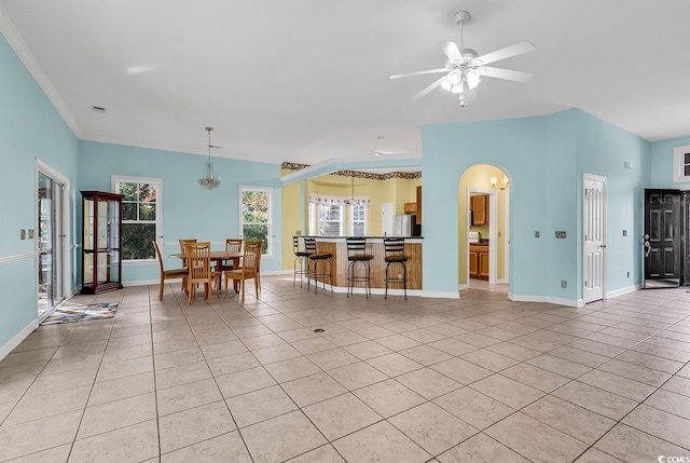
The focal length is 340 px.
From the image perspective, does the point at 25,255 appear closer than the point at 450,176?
Yes

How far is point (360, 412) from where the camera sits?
2178 millimetres

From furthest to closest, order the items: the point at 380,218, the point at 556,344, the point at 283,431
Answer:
1. the point at 380,218
2. the point at 556,344
3. the point at 283,431

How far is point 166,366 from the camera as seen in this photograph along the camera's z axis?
2920 mm

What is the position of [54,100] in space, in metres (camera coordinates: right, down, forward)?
(-3.92, -1.76, 4.60)

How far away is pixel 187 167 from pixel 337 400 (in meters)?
6.77

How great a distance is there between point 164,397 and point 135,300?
3832 mm

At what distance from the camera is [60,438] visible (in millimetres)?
1917

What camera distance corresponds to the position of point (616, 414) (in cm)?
215

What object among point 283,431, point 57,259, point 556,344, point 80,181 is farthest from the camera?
point 80,181

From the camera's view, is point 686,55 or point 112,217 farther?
point 112,217

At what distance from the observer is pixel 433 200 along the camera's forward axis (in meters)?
5.71

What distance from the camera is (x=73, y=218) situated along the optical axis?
19.8 ft

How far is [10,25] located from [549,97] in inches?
233

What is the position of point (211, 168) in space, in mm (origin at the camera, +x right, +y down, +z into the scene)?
(-3036, -1426, 7773)

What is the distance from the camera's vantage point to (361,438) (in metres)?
1.92

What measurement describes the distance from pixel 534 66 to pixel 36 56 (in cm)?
529

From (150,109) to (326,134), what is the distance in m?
2.85

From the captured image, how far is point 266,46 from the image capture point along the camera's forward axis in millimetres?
3332

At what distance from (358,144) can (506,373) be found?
17.6 ft

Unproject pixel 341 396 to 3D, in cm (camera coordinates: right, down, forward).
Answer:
(-3, 115, 238)

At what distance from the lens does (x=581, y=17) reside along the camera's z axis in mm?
2857

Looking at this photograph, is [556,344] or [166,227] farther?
[166,227]
